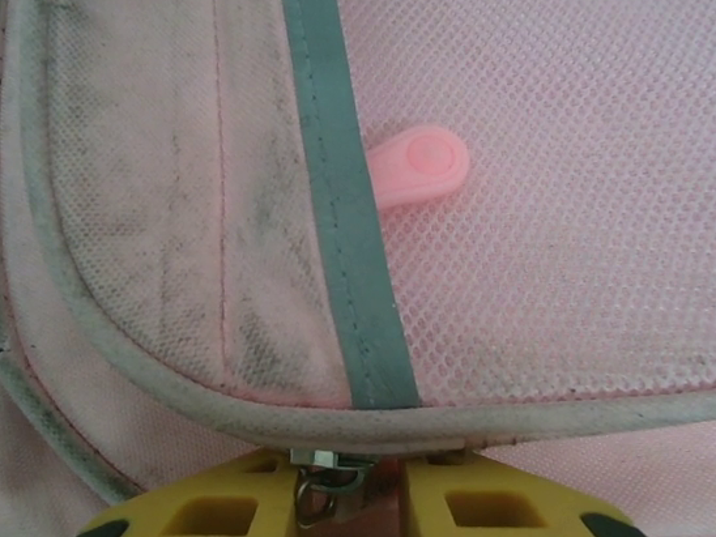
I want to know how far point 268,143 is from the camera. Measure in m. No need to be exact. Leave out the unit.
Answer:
0.08
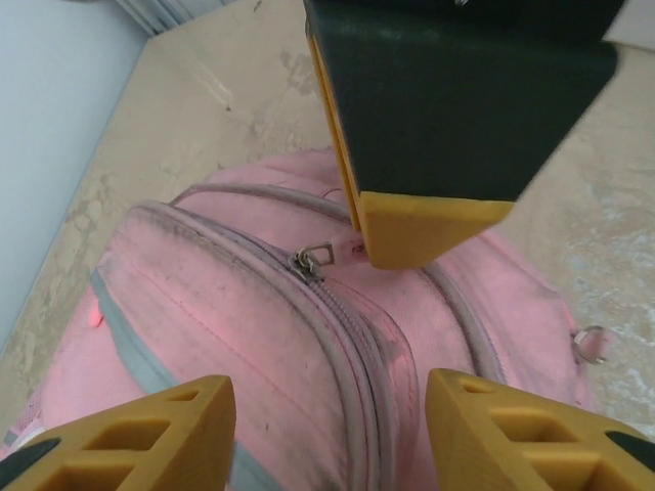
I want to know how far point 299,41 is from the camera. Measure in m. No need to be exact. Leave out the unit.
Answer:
0.46
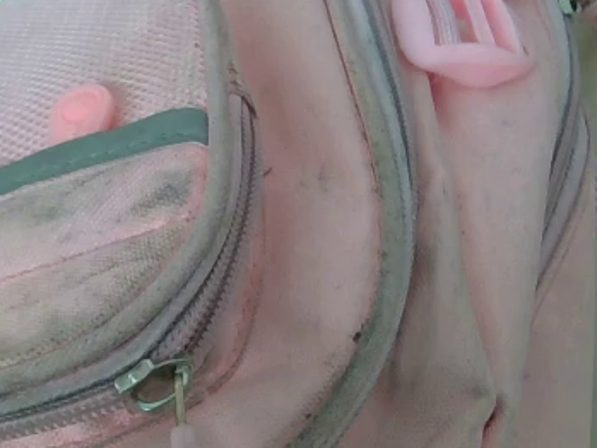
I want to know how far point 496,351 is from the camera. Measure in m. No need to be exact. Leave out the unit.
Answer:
0.17
